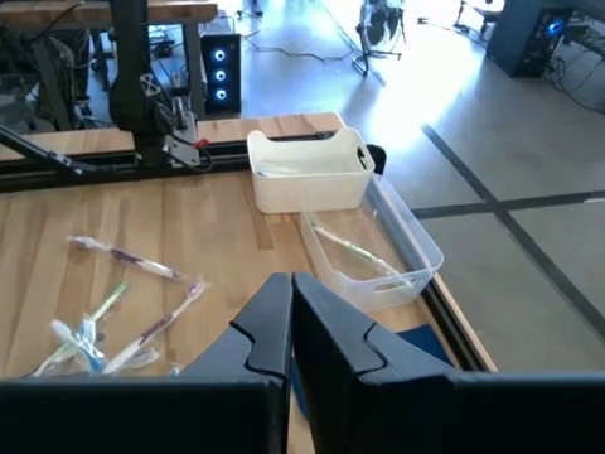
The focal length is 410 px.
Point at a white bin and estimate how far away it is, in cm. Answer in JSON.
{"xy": [380, 226], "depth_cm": 65.7}
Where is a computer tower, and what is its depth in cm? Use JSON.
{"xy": [531, 25], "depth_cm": 279.7}
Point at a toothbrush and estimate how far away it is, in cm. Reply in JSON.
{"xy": [198, 289], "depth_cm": 56.3}
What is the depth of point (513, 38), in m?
2.970
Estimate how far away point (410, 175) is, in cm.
215.0
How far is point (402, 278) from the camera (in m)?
0.514
